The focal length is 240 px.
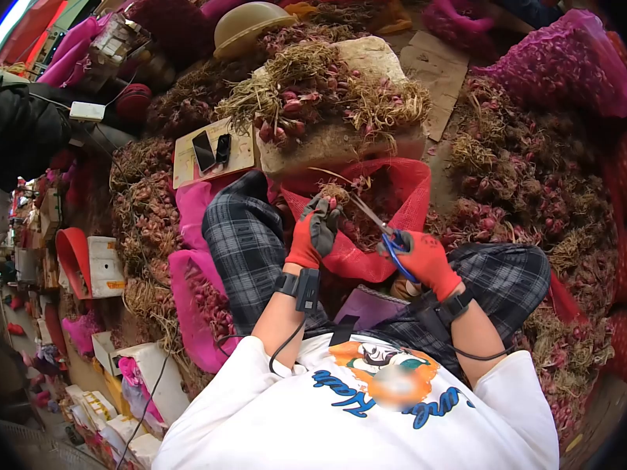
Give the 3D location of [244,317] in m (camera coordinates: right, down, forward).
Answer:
(-0.132, 0.159, 0.429)

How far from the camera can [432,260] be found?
0.354 metres

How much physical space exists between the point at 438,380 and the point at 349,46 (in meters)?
0.801

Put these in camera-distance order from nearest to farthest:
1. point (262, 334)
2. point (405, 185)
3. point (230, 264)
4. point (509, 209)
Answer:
point (262, 334) → point (230, 264) → point (405, 185) → point (509, 209)

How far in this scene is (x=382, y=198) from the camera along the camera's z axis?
0.602 metres

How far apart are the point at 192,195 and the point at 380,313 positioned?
2.306 feet

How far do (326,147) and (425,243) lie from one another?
1.119 ft

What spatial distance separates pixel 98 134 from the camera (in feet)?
2.421

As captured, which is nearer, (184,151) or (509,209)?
(509,209)

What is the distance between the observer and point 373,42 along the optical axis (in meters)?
0.530

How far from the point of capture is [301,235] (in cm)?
42.8

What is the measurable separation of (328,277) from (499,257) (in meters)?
0.605

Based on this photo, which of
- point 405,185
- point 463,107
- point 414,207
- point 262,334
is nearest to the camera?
point 262,334

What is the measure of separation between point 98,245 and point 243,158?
1.179 meters

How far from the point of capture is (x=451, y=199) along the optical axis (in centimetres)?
76.1

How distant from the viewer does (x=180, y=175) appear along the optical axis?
852 millimetres

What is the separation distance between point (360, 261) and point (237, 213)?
0.880 feet

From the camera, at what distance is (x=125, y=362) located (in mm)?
802

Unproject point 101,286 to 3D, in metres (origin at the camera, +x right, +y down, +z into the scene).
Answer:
(-1.260, 0.321, 0.989)

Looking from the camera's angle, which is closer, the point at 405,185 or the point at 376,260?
the point at 376,260

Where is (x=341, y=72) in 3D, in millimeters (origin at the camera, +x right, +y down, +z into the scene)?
(73, -413, 508)

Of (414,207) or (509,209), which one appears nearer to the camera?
(414,207)

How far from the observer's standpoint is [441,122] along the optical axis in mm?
761
